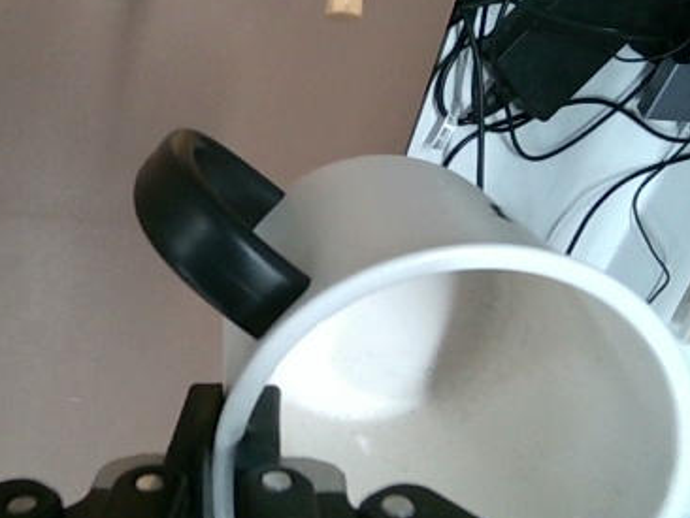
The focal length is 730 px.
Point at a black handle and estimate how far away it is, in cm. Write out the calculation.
Position in the image: (202, 198)
Opposite edges: (150, 154), (294, 298)
Span in the image = √((294 − 150)² + (298 − 154)²) = 204 px
Physical span ≈ 4.0 cm
Distance from the camera = focal length × physical span / span in the image = 730 × 4.0 / 204 = 14.3 cm
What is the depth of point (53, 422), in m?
0.639
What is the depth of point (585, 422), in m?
0.175
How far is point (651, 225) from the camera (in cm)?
74.8
